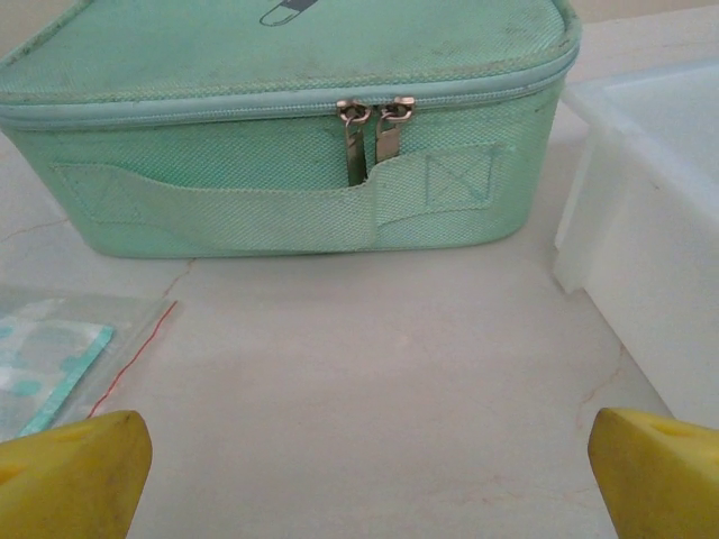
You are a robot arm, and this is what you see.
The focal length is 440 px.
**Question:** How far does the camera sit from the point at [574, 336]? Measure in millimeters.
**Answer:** Around 178 millimeters.

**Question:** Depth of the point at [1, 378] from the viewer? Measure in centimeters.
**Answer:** 18.4 centimeters, roughly.

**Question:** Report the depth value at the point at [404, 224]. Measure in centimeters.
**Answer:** Depth: 19.5 centimeters.

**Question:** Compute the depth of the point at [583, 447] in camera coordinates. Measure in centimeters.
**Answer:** It's 14.9 centimeters away.

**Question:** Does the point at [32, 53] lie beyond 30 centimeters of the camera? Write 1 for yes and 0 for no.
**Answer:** 0

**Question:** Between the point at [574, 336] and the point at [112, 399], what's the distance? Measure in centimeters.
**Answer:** It's about 18.8 centimeters.

